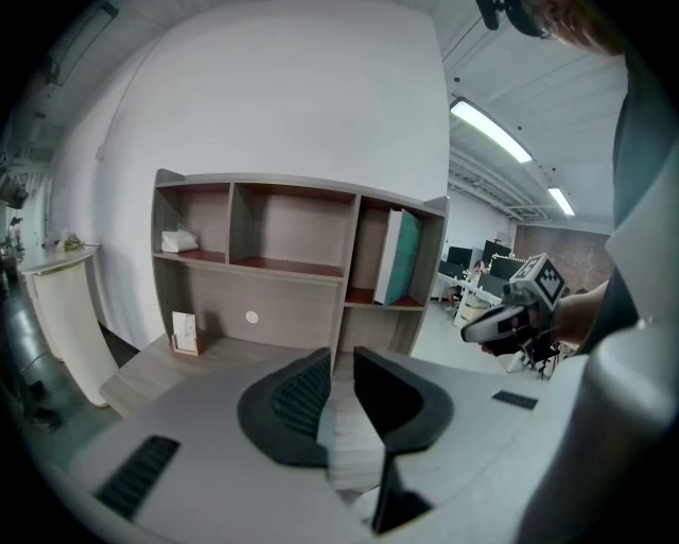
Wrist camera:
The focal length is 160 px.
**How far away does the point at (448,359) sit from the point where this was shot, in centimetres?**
around 153.5 centimetres

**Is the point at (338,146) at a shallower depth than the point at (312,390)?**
no

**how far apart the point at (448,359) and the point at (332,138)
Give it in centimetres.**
around 224.3 centimetres

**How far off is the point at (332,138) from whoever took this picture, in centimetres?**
around 41.9 centimetres

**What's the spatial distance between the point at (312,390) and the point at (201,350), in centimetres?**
around 64.3 centimetres

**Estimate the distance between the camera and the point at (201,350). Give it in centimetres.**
around 43.1 centimetres

